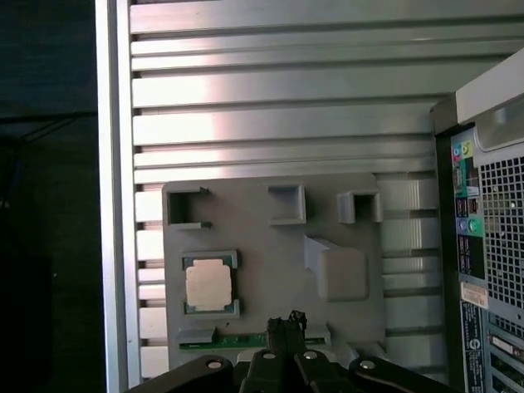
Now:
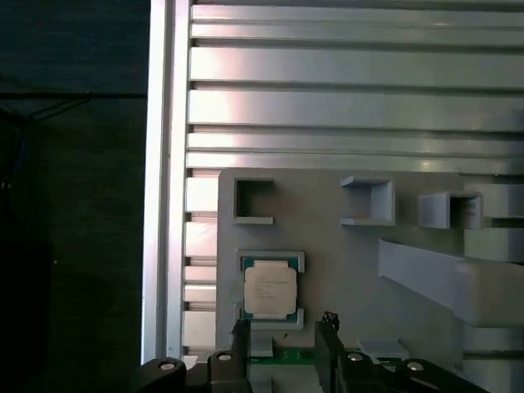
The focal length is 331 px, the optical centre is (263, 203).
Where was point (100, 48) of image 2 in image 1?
[85, 69]
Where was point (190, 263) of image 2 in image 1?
[144, 266]
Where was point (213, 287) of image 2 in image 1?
[163, 286]
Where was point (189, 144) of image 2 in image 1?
[136, 164]
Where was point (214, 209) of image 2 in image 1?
[160, 218]
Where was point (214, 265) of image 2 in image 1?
[163, 266]
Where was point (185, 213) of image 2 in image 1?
[136, 223]
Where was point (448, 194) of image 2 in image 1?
[351, 193]
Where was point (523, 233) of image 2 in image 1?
[435, 222]
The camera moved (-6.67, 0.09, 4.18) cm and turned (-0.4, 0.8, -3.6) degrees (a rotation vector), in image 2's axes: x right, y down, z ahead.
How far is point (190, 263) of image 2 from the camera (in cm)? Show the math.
In image 1: (144, 266)
Lens distortion: small
Without the rotation = (144, 266) rotated by (0.4, -0.8, 3.6) degrees = (135, 256)
Shift in x = 135 - 190 = -55 px
Pixels from centre = 135 - 263 = -128 px
Depth = (focal length × move right - pixels from centre × move ahead) / shift = (331 × (-6.67) - (-128) × 4.18) / (-55) = (-2207.77 - (-535.04)) / (-55) = -1672.73 / (-55) = 30.4 cm
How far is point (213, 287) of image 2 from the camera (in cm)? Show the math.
In image 1: (163, 286)
Lens distortion: small
Without the rotation = (163, 286) rotated by (0.4, -0.8, 3.6) degrees = (153, 277)
Shift in x = 153 - 213 = -60 px
Pixels from centre = 153 - 263 = -110 px
Depth = (focal length × move right - pixels from centre × move ahead) / shift = (331 × (-6.67) - (-110) × 4.18) / (-60) = (-2207.77 - (-459.8)) / (-60) = -1747.97 / (-60) = 29.1 cm
